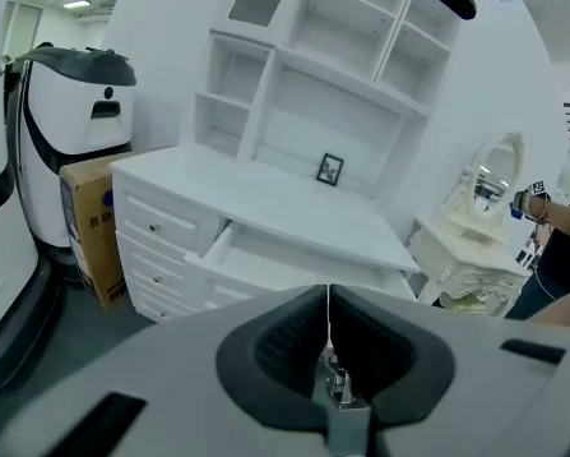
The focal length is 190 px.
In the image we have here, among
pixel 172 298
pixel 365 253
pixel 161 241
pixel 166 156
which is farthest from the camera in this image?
pixel 172 298

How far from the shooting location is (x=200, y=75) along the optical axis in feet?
2.222

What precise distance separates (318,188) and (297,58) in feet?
1.979

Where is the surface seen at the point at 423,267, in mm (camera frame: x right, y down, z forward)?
(805, 267, 967)

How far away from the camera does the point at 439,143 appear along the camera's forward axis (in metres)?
0.850

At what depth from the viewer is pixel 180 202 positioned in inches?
20.84

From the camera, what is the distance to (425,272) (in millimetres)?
951

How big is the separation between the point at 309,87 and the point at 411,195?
0.910 metres

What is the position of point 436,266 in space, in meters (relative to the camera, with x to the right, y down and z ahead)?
(0.813, 0.245, 0.865)

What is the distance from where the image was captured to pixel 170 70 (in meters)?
0.874

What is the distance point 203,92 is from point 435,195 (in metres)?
1.458

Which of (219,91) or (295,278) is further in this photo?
(219,91)

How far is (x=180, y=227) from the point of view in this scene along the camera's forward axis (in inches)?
22.61

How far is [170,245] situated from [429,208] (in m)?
1.422

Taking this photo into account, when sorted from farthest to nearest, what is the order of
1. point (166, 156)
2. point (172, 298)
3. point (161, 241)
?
1. point (172, 298)
2. point (166, 156)
3. point (161, 241)

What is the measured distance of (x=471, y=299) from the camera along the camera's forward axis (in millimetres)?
948

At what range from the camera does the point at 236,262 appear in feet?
1.888

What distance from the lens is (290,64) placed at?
2.406ft

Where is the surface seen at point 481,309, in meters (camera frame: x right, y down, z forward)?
(1.287, 0.647, 0.892)

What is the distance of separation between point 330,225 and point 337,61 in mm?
841

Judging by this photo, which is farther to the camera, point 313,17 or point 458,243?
point 458,243

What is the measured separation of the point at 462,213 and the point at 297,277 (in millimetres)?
1264

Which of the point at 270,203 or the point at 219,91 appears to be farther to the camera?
the point at 219,91
